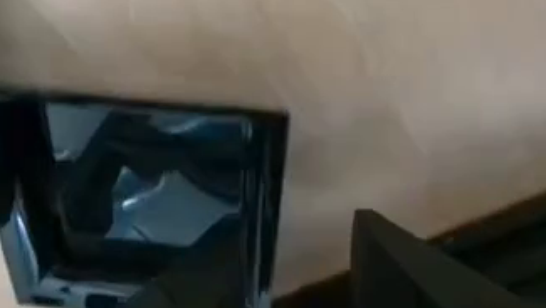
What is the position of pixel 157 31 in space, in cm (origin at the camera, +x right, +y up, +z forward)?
(-2.3, 2.4, 10.5)

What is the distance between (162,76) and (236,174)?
1.01 inches

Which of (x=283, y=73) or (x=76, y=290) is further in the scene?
(x=76, y=290)

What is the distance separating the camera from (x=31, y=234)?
12.5cm

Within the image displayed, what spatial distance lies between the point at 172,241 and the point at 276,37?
0.054 metres

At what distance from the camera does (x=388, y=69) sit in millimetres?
104

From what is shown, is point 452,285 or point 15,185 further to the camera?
point 15,185

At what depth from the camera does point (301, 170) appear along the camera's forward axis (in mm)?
120

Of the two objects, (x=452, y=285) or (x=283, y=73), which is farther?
(x=283, y=73)

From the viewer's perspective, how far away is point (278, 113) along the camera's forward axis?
11.2 centimetres

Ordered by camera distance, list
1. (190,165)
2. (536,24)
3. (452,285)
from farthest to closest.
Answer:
1. (190,165)
2. (536,24)
3. (452,285)

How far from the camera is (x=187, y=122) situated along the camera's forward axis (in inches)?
4.43

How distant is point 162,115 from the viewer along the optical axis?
4.43 inches

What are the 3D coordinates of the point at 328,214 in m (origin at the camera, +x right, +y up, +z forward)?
(0.012, -0.014, 0.126)

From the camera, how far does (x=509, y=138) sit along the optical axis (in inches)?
4.32

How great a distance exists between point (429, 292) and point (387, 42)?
4.8 cm

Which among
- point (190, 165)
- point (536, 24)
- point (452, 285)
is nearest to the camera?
point (452, 285)

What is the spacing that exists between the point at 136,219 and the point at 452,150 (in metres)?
0.071

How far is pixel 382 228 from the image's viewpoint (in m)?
0.098

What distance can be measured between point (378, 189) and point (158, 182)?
0.048 meters

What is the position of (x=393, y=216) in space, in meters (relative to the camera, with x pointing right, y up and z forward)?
(0.027, -0.014, 0.124)

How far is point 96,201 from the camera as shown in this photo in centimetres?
12.4

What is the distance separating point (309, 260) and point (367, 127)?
4.0 cm
